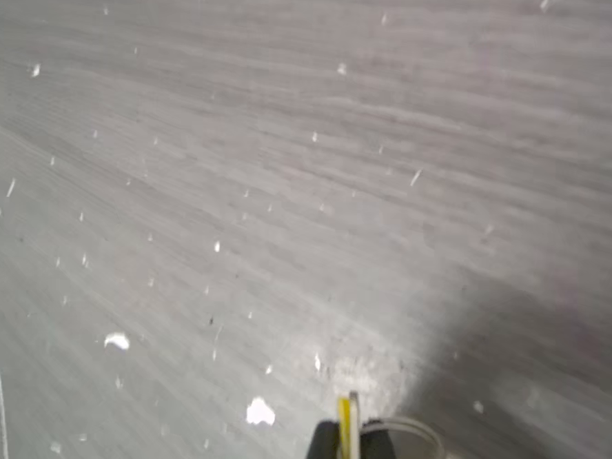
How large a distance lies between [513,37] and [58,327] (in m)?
0.211

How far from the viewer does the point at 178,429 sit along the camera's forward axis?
0.170 metres

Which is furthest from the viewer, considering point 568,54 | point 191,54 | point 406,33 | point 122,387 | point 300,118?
point 122,387

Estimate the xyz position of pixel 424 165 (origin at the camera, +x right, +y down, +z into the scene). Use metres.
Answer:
(0.030, -0.015, 0.112)

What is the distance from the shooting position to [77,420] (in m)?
0.209

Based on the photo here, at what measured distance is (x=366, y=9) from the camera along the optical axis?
12.1 centimetres

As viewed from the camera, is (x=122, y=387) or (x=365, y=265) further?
(x=122, y=387)

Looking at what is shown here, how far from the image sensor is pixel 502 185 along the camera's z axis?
10.1 centimetres

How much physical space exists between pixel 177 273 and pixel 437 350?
9.7 cm

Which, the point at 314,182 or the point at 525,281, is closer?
the point at 525,281

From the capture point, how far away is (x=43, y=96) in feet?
0.754

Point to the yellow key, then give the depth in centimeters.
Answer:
(346,410), 10.2 centimeters

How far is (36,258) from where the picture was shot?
0.231 metres

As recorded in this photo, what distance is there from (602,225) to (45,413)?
9.17 inches

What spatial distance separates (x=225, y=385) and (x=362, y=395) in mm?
51

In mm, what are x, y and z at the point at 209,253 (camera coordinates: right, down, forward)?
(-31, 7, 160)

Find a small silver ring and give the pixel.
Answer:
[398,458]

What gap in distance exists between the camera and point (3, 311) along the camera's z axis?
9.90 inches

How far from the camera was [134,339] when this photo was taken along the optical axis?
186 mm
